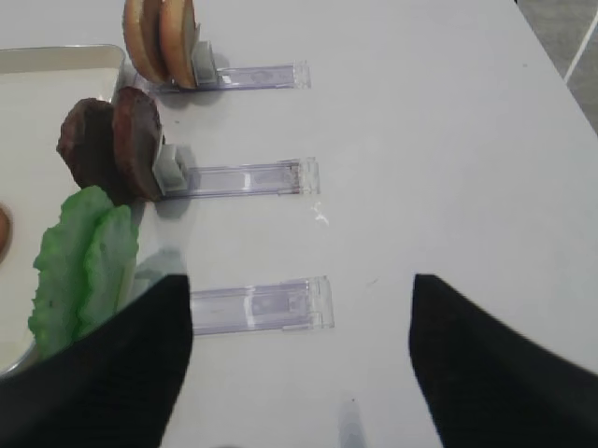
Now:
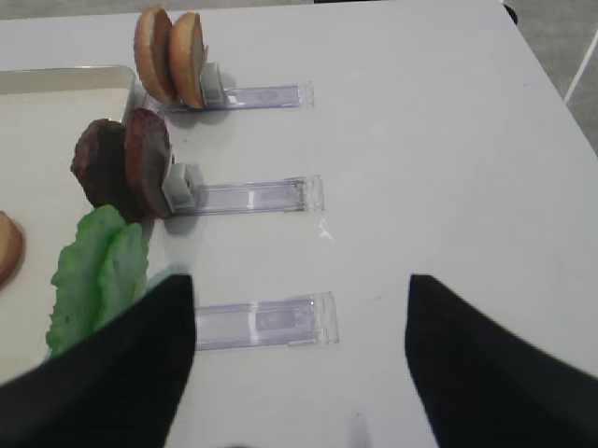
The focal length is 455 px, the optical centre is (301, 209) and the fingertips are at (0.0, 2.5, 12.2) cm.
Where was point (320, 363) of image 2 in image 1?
[315, 348]
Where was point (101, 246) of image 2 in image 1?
[87, 228]
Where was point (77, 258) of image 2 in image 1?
[61, 240]
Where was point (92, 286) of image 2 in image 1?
[77, 269]
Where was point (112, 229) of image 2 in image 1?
[99, 210]
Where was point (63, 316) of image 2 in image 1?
[46, 301]
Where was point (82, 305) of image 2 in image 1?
[67, 289]
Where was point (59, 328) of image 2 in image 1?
[42, 312]
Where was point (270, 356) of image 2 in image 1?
[264, 340]
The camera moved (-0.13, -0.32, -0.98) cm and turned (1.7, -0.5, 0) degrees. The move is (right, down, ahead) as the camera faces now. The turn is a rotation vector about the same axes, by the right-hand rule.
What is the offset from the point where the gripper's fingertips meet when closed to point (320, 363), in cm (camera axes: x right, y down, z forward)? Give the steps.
Same point in image 1: (315, 348)
Lens distortion: small
Corrected for the turn = (315, 348) rotated by (-1.7, 0.5, 0) degrees = (319, 363)
Disparity in x = 319 - 320 = -1 px, too small to triangulate
Estimated depth ≈ 33.2 cm
Right of the camera = (x - centre x) * depth / focal length = (320 - 301) * 33.2 / 455 = 1.4 cm
Down from the camera = (y - centre y) * depth / focal length = (363 - 209) * 33.2 / 455 = 11.2 cm
From the fingertips = (right, down, depth) - fingertips = (1.4, 11.2, 33.2) - (0.0, 2.5, 12.2) = (1.4, 8.7, 21.0) cm
If I closed now, would that point be between the fingertips? no
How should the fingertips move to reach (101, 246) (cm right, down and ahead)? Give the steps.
Same point in image 1: (87, 228)
Lens distortion: small
Corrected for the turn = (87, 228) rotated by (-1.7, 0.5, 0) degrees = (91, 241)
Disparity in x = 91 - 101 = -10 px
Pixels from centre = 91 - 301 = -210 px
Depth = (focal length * move right - pixels from centre * move ahead) / disparity = (455 * (-0.13) - (-210) * (-0.98)) / (-10) = (-59.15 - 205.8) / (-10) = -264.95 / (-10) = 26.5 cm
Right of the camera = (x - centre x) * depth / focal length = (101 - 301) * 26.5 / 455 = -11.6 cm
Down from the camera = (y - centre y) * depth / focal length = (246 - 209) * 26.5 / 455 = 2.2 cm
From the fingertips = (right, down, depth) - fingertips = (-11.6, 2.2, 26.5) - (0.0, 2.5, 12.2) = (-11.6, -0.3, 14.3) cm
If I closed now, would that point be between the fingertips? no
